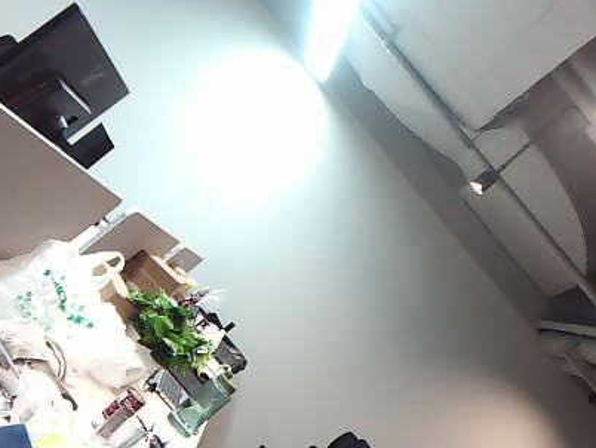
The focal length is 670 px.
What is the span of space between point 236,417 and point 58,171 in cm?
235.8

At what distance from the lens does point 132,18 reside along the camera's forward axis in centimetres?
365.4

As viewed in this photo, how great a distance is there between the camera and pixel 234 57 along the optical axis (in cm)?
374.1

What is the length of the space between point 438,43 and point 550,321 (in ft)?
5.631

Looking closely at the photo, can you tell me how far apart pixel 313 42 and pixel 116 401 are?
110.64 inches

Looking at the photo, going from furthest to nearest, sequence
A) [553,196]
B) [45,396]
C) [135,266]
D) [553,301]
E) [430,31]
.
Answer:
1. [553,301]
2. [553,196]
3. [430,31]
4. [135,266]
5. [45,396]

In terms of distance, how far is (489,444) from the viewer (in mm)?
3585

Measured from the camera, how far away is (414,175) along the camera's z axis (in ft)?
12.576

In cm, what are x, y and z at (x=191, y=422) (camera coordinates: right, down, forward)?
(-30.3, 56.9, 193.9)

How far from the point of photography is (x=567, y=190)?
3.201m

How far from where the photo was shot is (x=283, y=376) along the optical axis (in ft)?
11.422

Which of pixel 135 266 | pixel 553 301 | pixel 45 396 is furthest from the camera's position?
pixel 553 301

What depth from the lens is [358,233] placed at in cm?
370.0

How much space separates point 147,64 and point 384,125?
133.1 cm

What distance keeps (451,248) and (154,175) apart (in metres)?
1.678

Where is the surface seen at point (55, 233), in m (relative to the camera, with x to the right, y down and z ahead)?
(-0.560, 0.023, 1.606)

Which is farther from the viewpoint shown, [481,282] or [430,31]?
[481,282]

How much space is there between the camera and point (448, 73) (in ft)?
10.296

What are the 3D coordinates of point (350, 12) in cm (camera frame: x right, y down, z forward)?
(26.0, -103.4, 333.1)

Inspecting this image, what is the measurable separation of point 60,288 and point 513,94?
2.085 metres

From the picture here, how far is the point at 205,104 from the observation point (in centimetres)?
365.2
